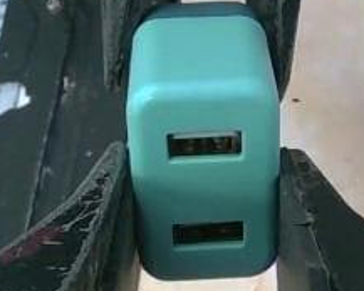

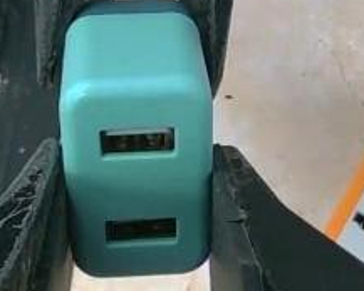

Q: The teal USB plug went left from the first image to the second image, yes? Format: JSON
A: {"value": "yes"}
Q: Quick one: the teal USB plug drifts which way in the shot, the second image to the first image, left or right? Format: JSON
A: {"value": "right"}
